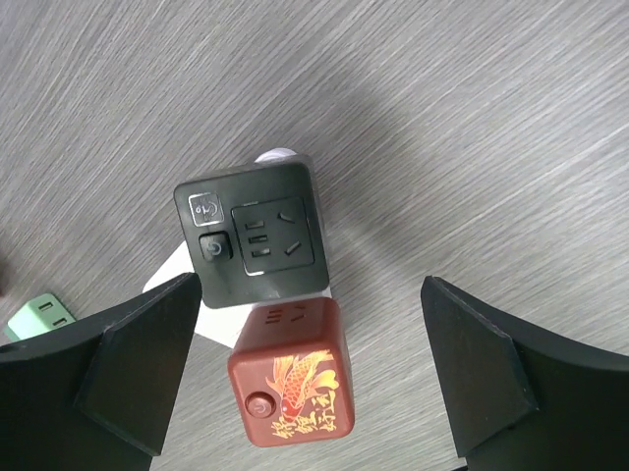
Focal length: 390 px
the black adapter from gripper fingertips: 0.038 m
